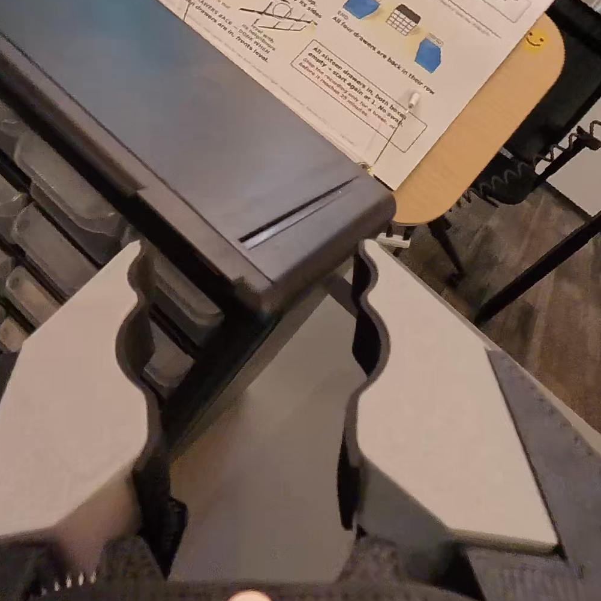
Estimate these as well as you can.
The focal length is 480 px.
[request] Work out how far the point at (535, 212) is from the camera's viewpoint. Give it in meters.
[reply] Looks like 3.728 m.
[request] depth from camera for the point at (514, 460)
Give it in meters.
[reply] I'd say 0.075 m.
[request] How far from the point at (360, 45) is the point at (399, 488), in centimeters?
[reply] Somewhere around 43.7 cm.
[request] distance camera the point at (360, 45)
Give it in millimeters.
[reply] The depth is 425 mm.
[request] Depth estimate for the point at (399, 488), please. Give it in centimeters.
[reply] That's 6.9 cm.
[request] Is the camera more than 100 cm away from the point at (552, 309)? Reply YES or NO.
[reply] YES
